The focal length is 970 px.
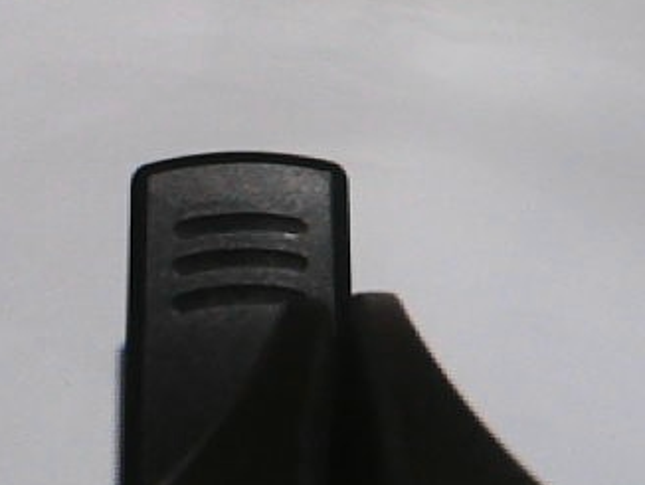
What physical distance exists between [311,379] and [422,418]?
0.49 inches

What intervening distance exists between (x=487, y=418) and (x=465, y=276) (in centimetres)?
3.4

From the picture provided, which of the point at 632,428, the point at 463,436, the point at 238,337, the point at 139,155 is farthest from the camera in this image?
the point at 139,155

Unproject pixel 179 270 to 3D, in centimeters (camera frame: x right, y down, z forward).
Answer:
(-2.0, 0.4, 13.7)

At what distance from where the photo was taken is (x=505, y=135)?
0.258 meters

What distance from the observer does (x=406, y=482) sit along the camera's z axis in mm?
80

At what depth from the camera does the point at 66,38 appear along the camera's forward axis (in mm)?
276

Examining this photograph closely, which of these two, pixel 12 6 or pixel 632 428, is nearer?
pixel 632 428

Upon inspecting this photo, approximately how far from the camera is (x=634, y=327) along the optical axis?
0.765 feet

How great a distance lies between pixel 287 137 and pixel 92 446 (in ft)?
0.296

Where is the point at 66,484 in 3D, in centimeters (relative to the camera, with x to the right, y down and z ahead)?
(-5.4, 5.1, 21.8)

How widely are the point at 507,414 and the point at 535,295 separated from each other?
30mm

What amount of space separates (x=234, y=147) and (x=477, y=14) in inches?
3.30

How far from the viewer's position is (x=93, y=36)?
10.91 inches

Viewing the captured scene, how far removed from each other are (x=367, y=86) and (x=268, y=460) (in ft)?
0.636

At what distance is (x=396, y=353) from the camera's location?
10.2 centimetres

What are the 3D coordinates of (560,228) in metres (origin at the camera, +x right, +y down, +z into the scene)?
(0.059, -0.003, 0.245)

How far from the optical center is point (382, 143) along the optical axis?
0.258 meters

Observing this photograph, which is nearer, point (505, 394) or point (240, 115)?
point (505, 394)

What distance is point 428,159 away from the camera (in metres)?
0.255

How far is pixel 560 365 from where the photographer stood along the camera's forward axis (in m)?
0.229

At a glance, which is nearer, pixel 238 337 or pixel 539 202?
pixel 238 337

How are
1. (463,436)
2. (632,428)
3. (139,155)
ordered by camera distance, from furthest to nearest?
(139,155)
(632,428)
(463,436)
